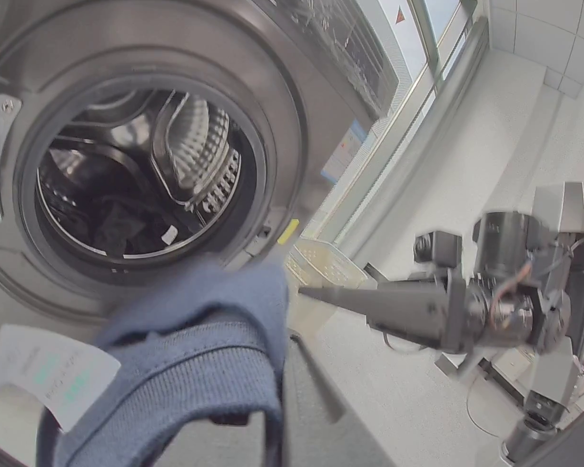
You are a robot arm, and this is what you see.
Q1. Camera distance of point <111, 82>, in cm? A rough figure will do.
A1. Approximately 16 cm.

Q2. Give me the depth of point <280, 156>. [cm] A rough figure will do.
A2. It's 34 cm away.

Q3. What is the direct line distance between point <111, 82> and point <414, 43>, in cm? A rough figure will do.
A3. Straight line: 220 cm.

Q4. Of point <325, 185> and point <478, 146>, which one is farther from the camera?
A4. Point <478, 146>, by depth.

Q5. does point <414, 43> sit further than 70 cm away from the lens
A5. Yep.

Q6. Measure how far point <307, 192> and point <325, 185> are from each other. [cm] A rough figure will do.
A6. My estimate is 4 cm.

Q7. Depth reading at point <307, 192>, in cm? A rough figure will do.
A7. About 42 cm.

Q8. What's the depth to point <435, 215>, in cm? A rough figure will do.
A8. That's 213 cm.

